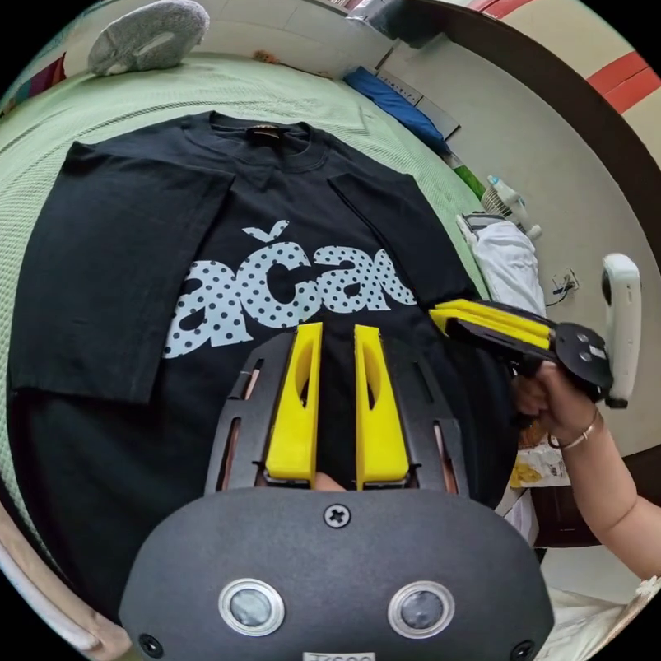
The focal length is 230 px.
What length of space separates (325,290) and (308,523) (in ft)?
0.630

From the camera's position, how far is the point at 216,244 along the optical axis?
18.4cm

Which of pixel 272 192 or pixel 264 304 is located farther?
pixel 272 192

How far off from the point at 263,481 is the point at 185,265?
17.3 centimetres

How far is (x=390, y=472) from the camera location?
60mm

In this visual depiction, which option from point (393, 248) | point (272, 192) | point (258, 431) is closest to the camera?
point (258, 431)

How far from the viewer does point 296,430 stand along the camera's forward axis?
72 mm

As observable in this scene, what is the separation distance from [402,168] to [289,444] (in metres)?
0.599

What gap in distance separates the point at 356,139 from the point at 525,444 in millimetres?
1679

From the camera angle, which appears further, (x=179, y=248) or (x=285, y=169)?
(x=285, y=169)

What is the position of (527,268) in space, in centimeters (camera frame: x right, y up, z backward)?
(43.5, 14.3, -38.9)

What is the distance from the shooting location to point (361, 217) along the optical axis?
275 mm

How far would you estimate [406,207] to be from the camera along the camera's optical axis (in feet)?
1.060

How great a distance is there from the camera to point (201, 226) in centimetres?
17.9

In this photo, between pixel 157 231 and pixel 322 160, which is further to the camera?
pixel 322 160

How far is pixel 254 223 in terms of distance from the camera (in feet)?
0.668

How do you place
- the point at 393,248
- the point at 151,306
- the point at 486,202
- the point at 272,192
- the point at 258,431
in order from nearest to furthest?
the point at 258,431
the point at 151,306
the point at 272,192
the point at 393,248
the point at 486,202

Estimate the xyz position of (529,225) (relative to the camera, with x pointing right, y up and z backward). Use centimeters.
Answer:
(73.9, 40.4, -61.6)

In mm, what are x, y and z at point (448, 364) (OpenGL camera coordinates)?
(136, -38, -244)

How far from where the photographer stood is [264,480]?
0.060 metres

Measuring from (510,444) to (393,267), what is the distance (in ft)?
1.038

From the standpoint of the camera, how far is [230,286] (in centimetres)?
17.8

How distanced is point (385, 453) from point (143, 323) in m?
0.170
